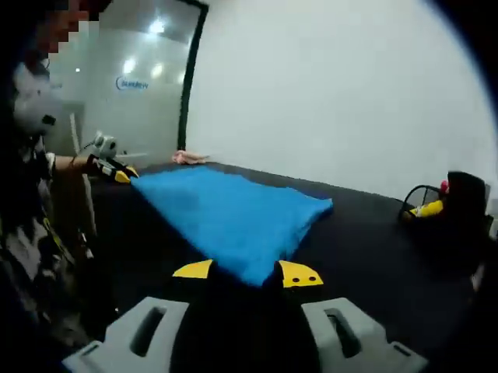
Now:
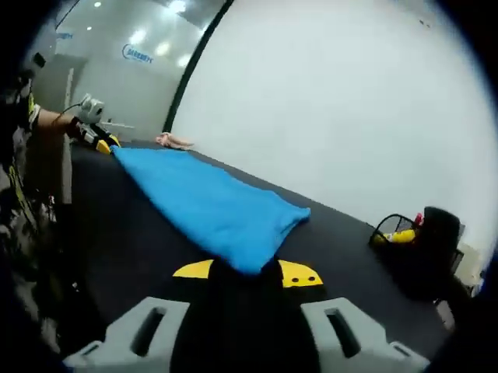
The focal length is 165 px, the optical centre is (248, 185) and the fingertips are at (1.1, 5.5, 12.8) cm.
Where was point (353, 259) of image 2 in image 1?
[379, 242]
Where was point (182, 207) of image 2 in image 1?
[200, 228]
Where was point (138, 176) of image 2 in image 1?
[156, 201]
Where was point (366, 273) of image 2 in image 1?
[392, 254]
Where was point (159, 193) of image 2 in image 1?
[177, 214]
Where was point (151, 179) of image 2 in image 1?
[169, 202]
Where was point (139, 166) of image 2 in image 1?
[157, 191]
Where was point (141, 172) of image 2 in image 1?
[159, 197]
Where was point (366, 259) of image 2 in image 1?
[394, 239]
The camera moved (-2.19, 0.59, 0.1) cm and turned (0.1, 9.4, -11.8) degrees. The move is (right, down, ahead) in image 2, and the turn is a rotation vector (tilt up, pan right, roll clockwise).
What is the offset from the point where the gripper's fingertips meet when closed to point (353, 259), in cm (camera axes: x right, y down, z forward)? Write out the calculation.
Match in image 1: (379, 242)
Lens distortion: too large to triangulate
Depth ~ 20.8 cm
Right of the camera ~ 17.3 cm
Down from the camera ~ 12.2 cm
From the fingertips = (right, down, depth) - fingertips = (17.3, 12.2, 20.8) - (1.1, 5.5, 12.8) = (16.2, 6.7, 8.0) cm
Between the fingers? no
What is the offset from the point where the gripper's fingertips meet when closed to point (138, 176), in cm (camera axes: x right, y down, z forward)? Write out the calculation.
Match in image 1: (156, 201)
Lens distortion: too large to triangulate
Depth ~ 23.1 cm
Right of the camera ~ -18.4 cm
Down from the camera ~ -1.6 cm
From the fingertips = (right, down, depth) - fingertips = (-18.4, -1.6, 23.1) - (1.1, 5.5, 12.8) = (-19.5, -7.1, 10.3) cm
Between the fingers? no
